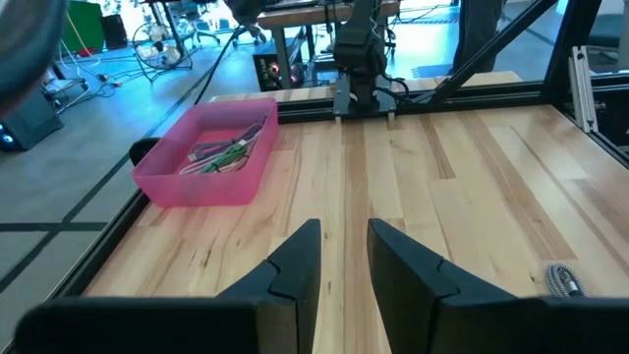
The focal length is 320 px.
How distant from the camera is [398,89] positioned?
27.31 inches

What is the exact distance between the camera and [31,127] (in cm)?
282.8

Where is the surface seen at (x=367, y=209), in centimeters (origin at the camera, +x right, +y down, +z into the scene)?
(7.1, 4.2, 45.0)

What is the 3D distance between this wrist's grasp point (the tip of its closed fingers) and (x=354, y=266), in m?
0.28

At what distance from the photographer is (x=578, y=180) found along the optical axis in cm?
43.8

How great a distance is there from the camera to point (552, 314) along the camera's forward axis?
1.38 inches

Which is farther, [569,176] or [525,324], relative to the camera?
[569,176]

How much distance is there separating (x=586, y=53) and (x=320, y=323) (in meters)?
0.62

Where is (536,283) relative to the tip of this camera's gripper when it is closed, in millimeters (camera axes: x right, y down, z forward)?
(218, 88, 218)

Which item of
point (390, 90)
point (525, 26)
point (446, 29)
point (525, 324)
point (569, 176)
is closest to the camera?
point (525, 324)

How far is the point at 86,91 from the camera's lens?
12.237ft

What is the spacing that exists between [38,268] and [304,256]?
2098 mm

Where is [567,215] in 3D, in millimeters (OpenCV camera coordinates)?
(312, 44, 392)

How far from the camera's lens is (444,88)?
614mm

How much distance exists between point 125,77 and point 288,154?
14.256ft

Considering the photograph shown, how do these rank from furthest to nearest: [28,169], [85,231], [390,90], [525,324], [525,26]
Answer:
[28,169], [85,231], [390,90], [525,26], [525,324]

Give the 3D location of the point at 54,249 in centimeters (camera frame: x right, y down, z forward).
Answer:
(-140.6, 37.0, 168.8)

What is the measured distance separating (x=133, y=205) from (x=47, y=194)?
2258 millimetres

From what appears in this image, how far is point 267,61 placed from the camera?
2511 mm

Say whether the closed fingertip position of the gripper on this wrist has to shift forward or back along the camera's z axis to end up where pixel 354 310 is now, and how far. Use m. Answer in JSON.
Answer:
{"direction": "forward", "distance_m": 0.224}

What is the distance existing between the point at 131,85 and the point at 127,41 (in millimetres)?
1257

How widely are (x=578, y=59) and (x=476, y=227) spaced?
39.0 cm

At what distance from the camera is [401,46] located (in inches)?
136.85

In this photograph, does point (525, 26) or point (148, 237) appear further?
point (525, 26)

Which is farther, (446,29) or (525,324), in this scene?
(446,29)

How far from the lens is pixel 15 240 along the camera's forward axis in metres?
1.79

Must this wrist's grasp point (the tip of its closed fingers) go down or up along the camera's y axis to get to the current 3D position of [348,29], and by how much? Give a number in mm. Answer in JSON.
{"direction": "up", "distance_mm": 295}
